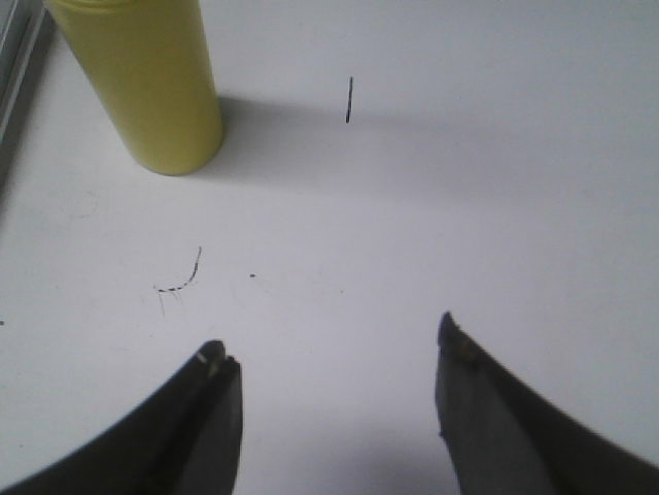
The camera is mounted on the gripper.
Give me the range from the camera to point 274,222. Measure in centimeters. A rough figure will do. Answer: 33 cm
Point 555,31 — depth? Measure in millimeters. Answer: 404 mm
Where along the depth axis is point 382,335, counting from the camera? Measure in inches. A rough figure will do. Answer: 12 in
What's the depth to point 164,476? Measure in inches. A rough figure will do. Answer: 3 in
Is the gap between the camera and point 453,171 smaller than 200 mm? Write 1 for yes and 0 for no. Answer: 0
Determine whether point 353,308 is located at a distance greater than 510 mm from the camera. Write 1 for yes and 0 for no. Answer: 0
